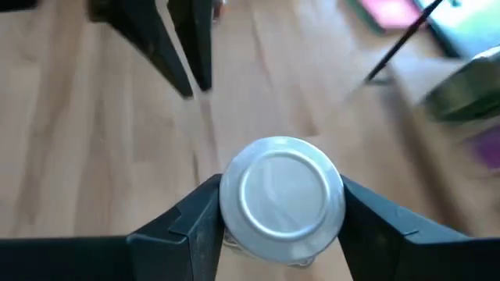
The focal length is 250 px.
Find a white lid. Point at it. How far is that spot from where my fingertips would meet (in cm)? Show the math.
Where the fingertips would meet: at (279, 185), depth: about 10.9 cm
White lid: at (281, 197), depth: about 8.2 cm
Forward = object depth - fingertip depth = 8.2 - 10.9 = -2.7 cm
Right of the fingertips: about -0.2 cm
Down from the fingertips: about -0.1 cm
Straight-line distance = sqrt(forward^2 + right^2 + down^2) = sqrt((-2.7)^2 + (-0.2)^2 + (-0.1)^2) = 2.7 cm
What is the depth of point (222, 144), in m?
0.285
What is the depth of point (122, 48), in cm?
31.3
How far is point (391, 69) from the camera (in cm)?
34.9
